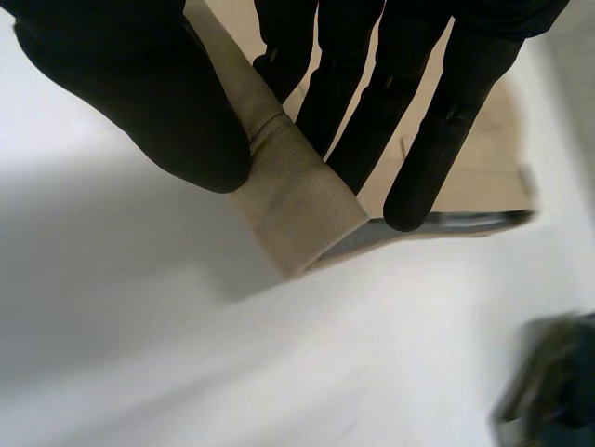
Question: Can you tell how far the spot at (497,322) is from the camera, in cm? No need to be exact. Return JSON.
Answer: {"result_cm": 35}

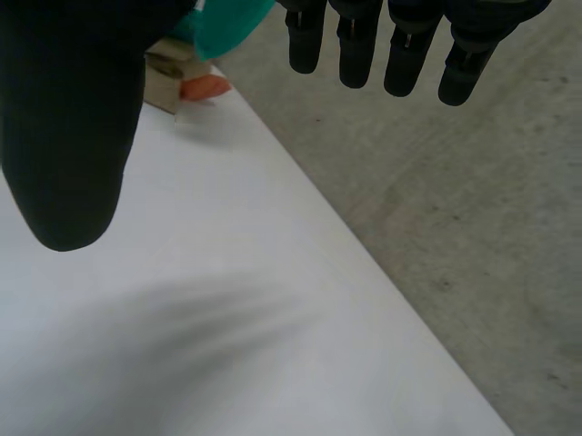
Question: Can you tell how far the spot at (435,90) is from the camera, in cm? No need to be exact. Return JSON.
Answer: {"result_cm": 65}

